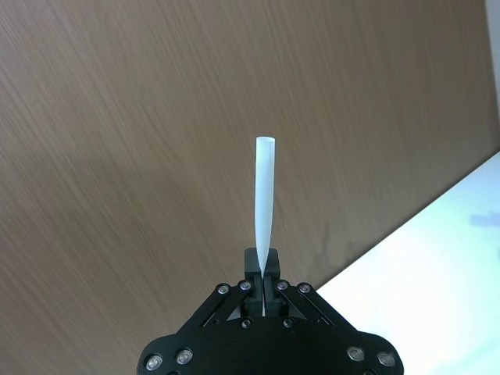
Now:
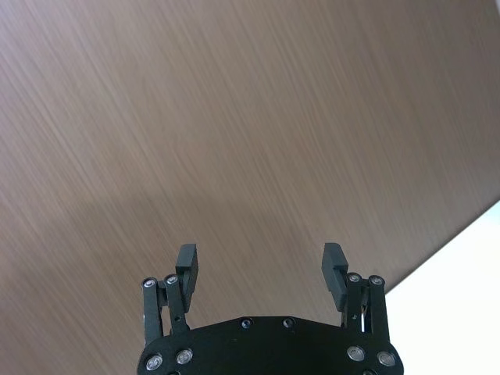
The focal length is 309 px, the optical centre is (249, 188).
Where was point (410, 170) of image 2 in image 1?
[383, 146]
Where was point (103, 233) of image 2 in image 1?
[55, 190]
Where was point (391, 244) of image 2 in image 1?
[358, 217]
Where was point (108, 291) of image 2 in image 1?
[60, 254]
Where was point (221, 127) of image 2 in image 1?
[194, 82]
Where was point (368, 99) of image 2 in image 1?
[350, 68]
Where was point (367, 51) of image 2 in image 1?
[354, 15]
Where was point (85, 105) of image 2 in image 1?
[34, 39]
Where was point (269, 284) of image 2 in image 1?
[236, 252]
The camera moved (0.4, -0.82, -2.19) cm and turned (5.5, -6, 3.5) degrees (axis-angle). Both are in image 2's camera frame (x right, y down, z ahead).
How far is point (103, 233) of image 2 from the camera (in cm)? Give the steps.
Match in image 1: (55, 190)
Lens distortion: small
Without the rotation = (55, 190) rotated by (-5.5, 6, -3.5) degrees = (98, 229)
Parallax in x = 98 − 103 = -5 px, too small to triangulate
Depth ≈ 36.7 cm
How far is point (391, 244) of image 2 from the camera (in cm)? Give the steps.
Match in image 1: (358, 217)
Lens distortion: small
Without the rotation = (358, 217) rotated by (-5.5, 6, -3.5) degrees = (400, 241)
Parallax in x = 400 − 391 = 9 px, too small to triangulate
Depth ≈ 51.1 cm
